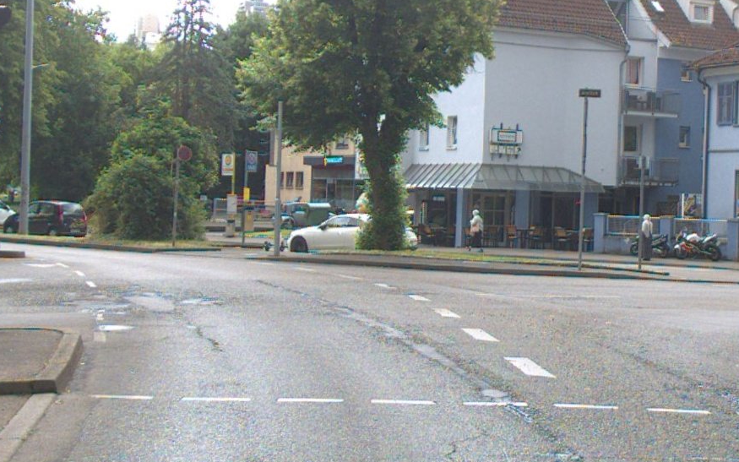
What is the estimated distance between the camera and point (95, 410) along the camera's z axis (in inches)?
387

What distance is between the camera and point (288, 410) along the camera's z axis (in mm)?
9835

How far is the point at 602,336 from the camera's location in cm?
1618

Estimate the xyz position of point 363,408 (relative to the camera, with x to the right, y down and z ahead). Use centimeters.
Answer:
(-4, 122, 994)

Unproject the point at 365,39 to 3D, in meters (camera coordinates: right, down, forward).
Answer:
(-0.12, -5.34, 39.95)

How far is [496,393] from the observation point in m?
10.9

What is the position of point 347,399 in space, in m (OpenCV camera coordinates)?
(-0.16, 1.22, 10.42)

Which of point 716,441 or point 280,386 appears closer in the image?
point 716,441

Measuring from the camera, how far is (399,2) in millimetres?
35788

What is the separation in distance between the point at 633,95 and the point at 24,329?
46927 mm

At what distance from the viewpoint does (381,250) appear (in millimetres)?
38696

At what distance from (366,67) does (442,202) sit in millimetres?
26554

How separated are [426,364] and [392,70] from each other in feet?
84.4

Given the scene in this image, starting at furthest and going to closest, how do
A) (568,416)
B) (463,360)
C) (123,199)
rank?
(123,199)
(463,360)
(568,416)

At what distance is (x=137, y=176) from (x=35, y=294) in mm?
22612

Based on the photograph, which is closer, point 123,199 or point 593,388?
point 593,388

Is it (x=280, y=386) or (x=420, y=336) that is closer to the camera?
(x=280, y=386)

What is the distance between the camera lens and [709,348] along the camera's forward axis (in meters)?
15.3

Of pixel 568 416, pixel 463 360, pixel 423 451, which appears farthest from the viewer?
pixel 463 360

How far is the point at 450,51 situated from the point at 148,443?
31.7 metres

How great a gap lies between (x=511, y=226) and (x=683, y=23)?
44.6 ft

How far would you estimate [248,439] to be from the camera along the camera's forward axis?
28.3 feet

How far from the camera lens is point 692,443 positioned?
8717 millimetres
